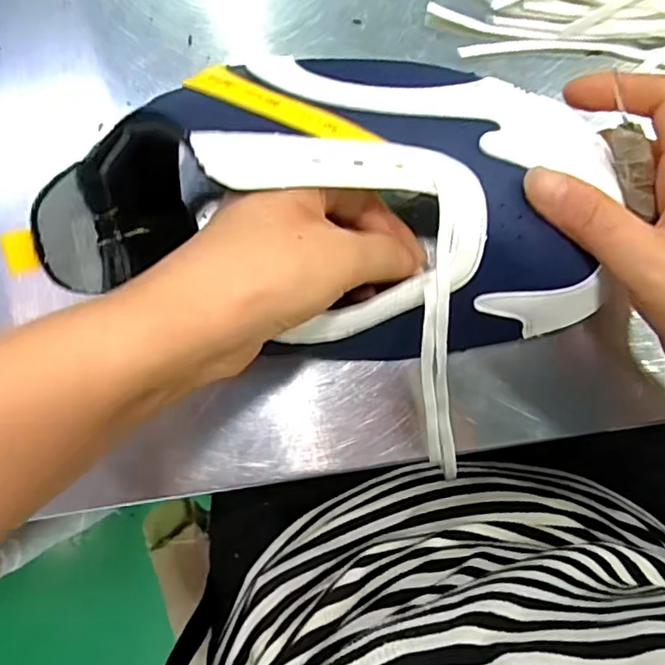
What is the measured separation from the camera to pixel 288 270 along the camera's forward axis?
0.666 ft

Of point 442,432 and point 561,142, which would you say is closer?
point 561,142

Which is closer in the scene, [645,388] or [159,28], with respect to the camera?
[645,388]

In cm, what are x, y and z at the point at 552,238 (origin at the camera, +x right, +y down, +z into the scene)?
(9.1, -3.9, 24.4)

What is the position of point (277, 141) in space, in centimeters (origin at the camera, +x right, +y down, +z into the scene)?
(-2.1, -7.2, 22.2)

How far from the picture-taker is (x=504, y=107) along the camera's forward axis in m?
0.252

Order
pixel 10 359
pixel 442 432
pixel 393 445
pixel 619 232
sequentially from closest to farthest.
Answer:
pixel 10 359
pixel 619 232
pixel 442 432
pixel 393 445

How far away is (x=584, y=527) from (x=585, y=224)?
19.8cm

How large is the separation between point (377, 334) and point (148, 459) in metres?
0.151

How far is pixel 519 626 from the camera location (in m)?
0.179

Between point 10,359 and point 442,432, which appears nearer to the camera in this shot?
point 10,359

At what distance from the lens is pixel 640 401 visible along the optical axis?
1.068 ft

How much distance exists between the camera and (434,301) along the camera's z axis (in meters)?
0.260

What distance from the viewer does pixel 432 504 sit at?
36.5 cm

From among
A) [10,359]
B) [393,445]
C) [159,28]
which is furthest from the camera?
[159,28]

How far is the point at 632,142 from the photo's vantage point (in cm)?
23.6

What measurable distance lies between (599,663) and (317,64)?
0.243m

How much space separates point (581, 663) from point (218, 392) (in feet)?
0.717

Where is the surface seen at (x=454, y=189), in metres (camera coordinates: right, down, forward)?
(0.050, -0.058, 0.240)

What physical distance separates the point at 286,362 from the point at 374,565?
0.113 meters

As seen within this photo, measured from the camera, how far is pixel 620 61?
31.1 cm

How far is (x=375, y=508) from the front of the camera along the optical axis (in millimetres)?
377

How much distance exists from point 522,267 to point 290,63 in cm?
13.5
